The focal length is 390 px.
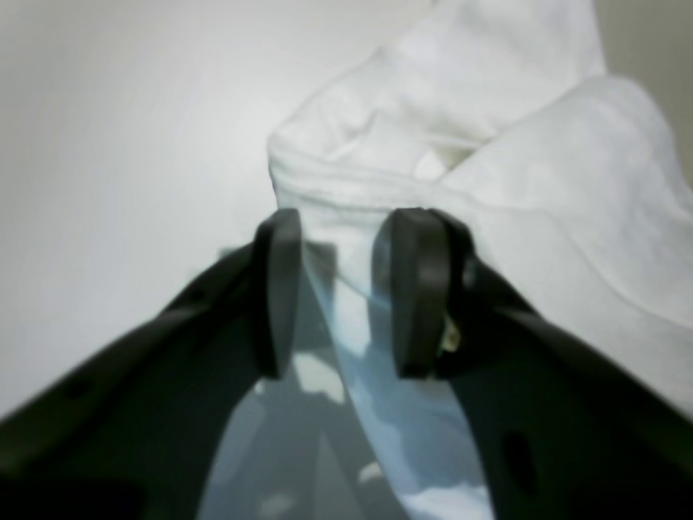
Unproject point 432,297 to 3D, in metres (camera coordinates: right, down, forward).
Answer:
(0.019, 0.008, 0.085)

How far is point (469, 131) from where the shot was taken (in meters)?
0.144

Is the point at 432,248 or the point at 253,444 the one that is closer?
the point at 432,248

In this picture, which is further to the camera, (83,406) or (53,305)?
(53,305)

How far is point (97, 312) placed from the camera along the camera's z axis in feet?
0.454

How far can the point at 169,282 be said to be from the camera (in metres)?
0.141

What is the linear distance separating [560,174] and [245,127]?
4.63 inches

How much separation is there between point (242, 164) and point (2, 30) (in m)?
0.080

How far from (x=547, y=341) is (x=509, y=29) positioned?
13.4cm

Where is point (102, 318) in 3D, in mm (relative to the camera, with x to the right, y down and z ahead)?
(-85, 20, 139)

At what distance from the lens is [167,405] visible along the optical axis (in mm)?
66

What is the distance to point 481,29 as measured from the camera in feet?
0.483

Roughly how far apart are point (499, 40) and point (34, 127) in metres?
0.166

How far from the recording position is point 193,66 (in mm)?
135

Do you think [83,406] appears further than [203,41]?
No

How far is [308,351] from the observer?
0.150 m

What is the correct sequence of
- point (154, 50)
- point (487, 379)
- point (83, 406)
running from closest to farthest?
1. point (83, 406)
2. point (487, 379)
3. point (154, 50)

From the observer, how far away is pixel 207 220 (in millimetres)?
142

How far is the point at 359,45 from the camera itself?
144 millimetres

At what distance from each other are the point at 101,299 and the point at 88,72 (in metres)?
0.075

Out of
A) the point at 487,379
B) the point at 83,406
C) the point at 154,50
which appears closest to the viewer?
the point at 83,406

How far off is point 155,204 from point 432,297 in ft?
0.340

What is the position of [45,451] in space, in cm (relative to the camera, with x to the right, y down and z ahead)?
(-3.6, 2.3, 4.7)
